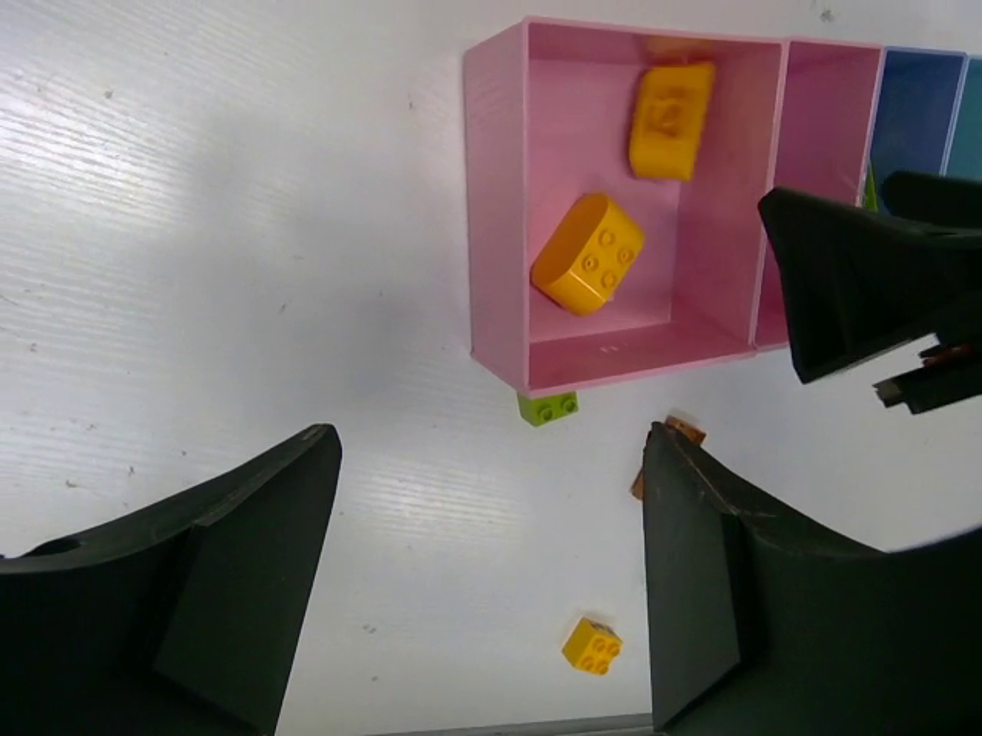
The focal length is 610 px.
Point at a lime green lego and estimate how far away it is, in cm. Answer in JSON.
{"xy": [543, 410], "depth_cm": 36.1}
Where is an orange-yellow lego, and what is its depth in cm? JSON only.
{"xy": [580, 267], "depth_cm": 32.1}
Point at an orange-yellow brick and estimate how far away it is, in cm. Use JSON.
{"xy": [591, 647], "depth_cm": 44.3}
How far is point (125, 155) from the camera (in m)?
0.26
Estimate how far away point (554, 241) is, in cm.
34.5
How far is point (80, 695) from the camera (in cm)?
6.9
